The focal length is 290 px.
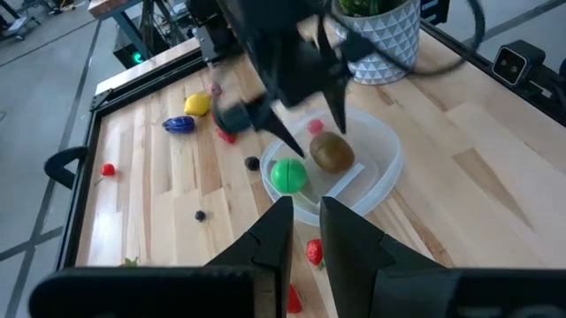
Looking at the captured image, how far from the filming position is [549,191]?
0.315 meters

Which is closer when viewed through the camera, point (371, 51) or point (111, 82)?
point (371, 51)

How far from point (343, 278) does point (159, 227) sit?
43.8cm

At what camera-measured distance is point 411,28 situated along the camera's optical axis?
42.1cm

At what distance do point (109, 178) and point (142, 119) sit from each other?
0.520ft

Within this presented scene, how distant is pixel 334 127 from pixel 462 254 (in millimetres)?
247

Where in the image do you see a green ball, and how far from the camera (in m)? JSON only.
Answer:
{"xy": [287, 175], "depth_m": 0.377}

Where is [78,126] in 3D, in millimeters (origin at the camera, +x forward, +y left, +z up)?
(2478, 1808, 308)

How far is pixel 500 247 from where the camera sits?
298 mm

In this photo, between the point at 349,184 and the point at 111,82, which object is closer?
the point at 349,184

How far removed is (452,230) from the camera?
322 millimetres

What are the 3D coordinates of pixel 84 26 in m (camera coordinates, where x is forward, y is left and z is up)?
(4.057, 2.876, 1.937)

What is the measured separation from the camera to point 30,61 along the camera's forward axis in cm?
385.0

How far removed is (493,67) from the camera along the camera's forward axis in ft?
1.350

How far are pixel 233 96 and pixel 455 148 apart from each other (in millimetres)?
412

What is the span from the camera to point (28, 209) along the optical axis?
200.9 cm

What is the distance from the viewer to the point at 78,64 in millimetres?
3294

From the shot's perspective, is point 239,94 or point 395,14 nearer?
point 395,14
